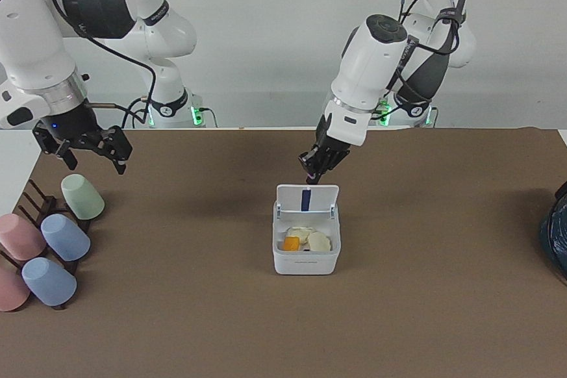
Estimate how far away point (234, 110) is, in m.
1.98
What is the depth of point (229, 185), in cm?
111.2
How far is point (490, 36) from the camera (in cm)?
170.1
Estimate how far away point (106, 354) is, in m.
0.84
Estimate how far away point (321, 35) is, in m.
1.68
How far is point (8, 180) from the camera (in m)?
1.11
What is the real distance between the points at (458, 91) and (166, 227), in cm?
157.7
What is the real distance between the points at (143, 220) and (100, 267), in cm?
15.6
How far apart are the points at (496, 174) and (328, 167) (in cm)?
61.8
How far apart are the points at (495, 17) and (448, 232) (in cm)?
111.7
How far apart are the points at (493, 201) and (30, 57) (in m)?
1.07
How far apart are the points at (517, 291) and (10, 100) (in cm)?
105.9
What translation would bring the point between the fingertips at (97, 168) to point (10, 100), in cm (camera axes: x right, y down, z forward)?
-2.4, -7.5, -19.1
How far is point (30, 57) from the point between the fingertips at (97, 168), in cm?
26.5
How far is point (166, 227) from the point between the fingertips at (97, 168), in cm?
31.6
